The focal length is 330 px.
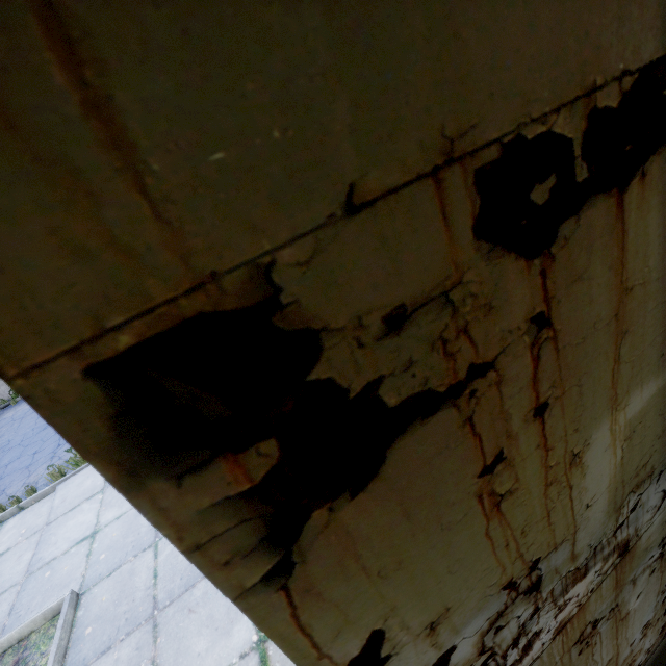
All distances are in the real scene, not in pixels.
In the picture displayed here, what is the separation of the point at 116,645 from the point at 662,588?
15.6 feet

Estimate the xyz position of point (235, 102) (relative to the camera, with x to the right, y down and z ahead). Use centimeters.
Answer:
(-10, -24, 35)

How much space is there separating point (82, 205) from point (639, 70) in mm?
931

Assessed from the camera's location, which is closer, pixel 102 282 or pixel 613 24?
pixel 102 282

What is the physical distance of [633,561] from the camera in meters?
1.38

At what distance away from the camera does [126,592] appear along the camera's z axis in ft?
13.0

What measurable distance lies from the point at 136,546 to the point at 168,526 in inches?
214

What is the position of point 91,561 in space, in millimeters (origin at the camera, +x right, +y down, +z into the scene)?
(-3335, 3148, 4590)

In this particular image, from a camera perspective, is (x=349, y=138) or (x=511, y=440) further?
(x=511, y=440)

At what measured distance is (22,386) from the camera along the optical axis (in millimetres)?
327

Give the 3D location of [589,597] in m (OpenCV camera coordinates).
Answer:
(0.96, 0.99, 1.25)

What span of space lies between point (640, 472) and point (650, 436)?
15cm

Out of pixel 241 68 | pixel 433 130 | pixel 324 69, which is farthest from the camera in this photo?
pixel 433 130

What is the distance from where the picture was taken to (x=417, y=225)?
0.49 metres

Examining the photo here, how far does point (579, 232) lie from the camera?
2.16 ft

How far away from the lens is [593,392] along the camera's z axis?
2.80 feet

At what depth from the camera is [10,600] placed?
4.53 meters

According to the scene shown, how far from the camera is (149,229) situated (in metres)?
0.34

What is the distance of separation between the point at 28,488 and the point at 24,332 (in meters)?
9.15

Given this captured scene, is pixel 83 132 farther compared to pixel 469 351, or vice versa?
pixel 469 351

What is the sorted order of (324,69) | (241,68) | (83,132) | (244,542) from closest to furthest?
(83,132)
(241,68)
(324,69)
(244,542)

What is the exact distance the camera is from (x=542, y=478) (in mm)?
848

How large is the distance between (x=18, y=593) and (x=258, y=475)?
6810 millimetres
